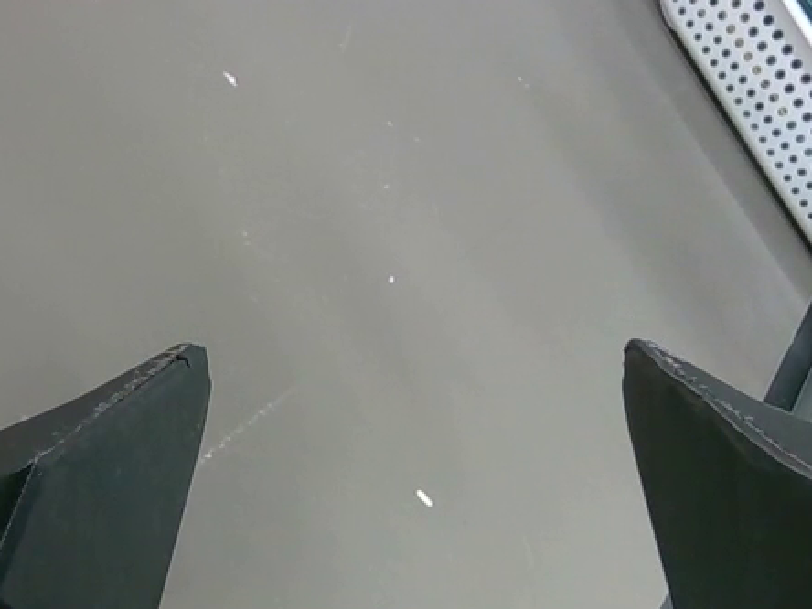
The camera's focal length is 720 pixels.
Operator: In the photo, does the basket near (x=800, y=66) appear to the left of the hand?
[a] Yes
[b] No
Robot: [b] No
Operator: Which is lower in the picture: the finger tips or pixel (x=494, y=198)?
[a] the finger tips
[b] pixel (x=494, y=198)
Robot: [a] the finger tips
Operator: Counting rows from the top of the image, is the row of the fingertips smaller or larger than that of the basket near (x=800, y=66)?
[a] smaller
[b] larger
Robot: [b] larger
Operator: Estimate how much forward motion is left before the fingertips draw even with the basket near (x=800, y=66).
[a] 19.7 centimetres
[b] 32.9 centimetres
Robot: [b] 32.9 centimetres
